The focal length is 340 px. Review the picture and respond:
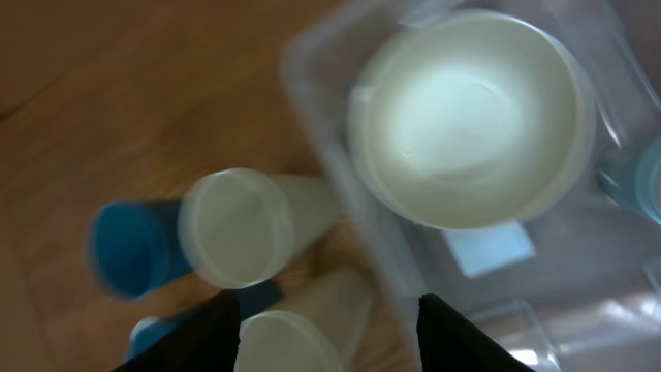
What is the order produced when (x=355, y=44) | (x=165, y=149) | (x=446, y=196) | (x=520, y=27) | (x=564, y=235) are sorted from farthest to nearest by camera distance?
(x=165, y=149) > (x=355, y=44) > (x=564, y=235) > (x=446, y=196) > (x=520, y=27)

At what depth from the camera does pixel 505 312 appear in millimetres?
338

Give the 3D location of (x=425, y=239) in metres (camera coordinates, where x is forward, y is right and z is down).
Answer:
(0.359, 0.099, 0.055)

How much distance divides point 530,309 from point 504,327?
3.1 cm

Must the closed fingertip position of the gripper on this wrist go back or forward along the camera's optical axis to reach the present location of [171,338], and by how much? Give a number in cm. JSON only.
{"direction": "back", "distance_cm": 3.0}

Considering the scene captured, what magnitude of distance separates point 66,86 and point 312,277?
49.8cm

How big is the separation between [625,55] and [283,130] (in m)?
0.335

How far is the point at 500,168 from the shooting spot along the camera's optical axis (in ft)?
0.902

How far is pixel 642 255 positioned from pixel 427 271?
18.7cm

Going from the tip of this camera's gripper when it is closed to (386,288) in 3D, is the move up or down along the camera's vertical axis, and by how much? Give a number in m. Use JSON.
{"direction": "down", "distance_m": 0.081}

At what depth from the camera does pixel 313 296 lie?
0.293 m

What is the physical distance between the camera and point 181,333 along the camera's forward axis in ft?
0.222

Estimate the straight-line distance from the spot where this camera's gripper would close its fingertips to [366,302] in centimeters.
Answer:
28.9

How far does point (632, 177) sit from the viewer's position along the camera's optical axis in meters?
0.211

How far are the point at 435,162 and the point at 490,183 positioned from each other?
2.30 inches

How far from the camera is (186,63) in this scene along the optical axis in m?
0.444

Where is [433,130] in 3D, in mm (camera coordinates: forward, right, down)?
(317, 95, -54)

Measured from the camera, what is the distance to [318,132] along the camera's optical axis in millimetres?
389

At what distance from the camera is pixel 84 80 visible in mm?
514

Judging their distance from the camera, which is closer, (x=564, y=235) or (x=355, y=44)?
(x=564, y=235)

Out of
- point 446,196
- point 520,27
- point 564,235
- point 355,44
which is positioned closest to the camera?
point 520,27

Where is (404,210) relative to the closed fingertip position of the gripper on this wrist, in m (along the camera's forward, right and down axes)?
(0.182, 0.060, -0.015)

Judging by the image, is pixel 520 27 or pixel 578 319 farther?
pixel 578 319

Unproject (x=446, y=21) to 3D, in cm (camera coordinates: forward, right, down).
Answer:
(25.3, 8.7, -12.6)

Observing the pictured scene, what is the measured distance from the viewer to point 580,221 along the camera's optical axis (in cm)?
30.6

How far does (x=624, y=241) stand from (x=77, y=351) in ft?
2.654

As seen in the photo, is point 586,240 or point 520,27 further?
point 586,240
